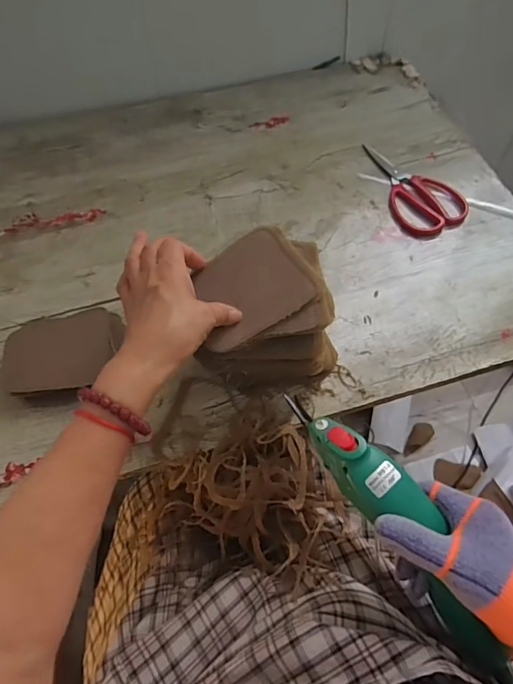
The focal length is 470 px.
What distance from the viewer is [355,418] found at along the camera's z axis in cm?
108.1

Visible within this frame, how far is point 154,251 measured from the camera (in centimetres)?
40.8

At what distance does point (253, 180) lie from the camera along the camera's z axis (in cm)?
69.3

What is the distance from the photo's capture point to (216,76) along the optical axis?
0.811m

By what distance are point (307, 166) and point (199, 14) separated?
0.309 m

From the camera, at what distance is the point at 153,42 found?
2.427ft

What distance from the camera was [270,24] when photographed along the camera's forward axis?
77.5 cm

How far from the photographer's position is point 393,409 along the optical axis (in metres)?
1.039

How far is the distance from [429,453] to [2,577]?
0.945 metres

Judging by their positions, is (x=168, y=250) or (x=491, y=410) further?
(x=491, y=410)

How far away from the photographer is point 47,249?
2.056ft

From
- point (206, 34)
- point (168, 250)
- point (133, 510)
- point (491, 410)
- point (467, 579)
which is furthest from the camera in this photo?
point (491, 410)

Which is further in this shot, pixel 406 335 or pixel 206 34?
pixel 206 34

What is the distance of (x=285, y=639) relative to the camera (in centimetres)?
34.5

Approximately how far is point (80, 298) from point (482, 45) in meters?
1.308

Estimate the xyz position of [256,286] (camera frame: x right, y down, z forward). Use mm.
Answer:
(0, -52, 437)

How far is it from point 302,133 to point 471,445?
2.503 feet

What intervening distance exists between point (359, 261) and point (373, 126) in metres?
0.286

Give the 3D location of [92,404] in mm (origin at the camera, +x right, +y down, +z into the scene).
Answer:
(-113, 43, 321)

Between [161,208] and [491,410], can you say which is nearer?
[161,208]

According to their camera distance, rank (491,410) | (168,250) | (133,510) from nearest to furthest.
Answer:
(168,250) → (133,510) → (491,410)

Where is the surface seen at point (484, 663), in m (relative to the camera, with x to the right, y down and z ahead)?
(0.185, 0.261, 0.378)

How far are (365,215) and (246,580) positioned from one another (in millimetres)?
484
